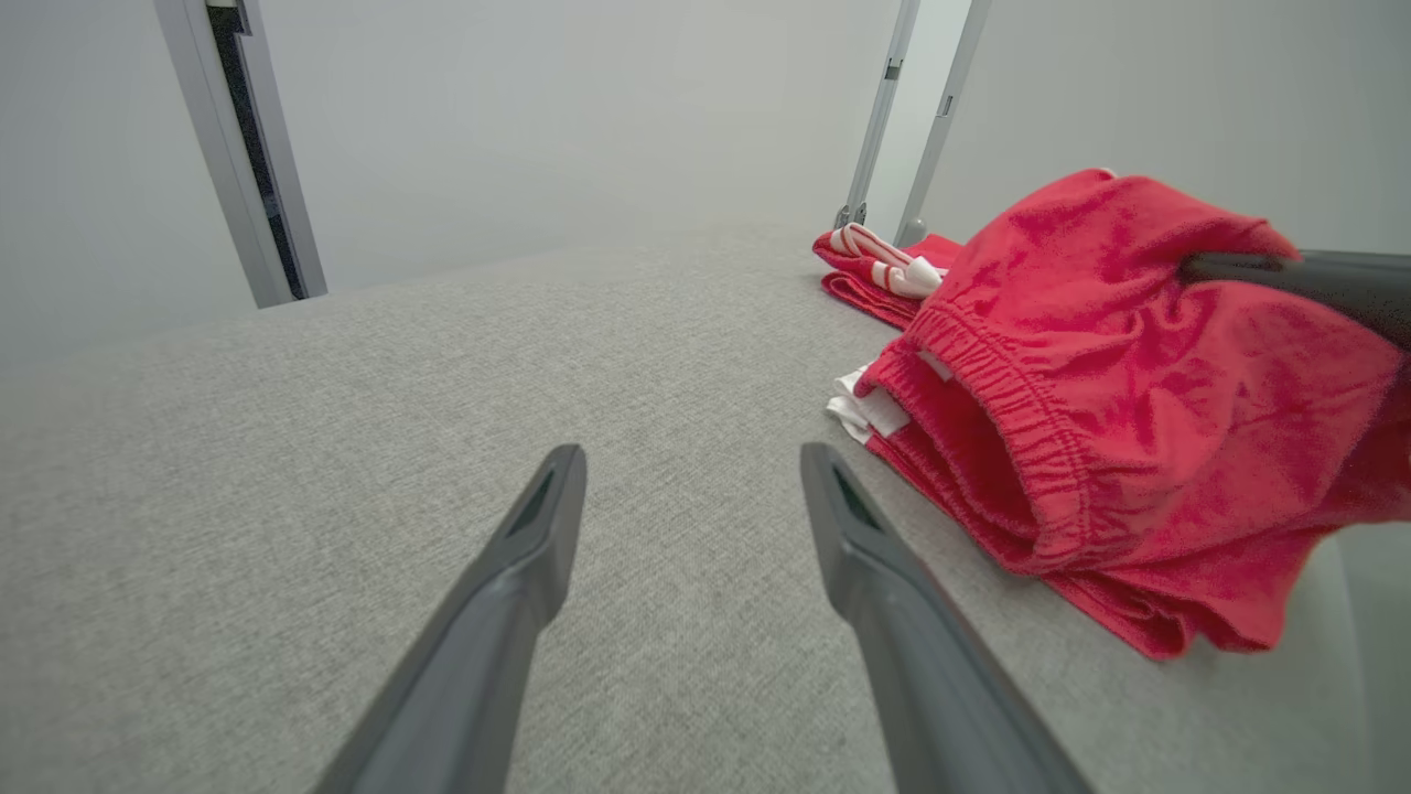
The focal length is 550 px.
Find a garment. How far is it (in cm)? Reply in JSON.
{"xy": [1102, 364], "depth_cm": 17.4}
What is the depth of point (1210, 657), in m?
0.168
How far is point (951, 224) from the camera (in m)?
0.901
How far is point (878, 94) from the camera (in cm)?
96.4
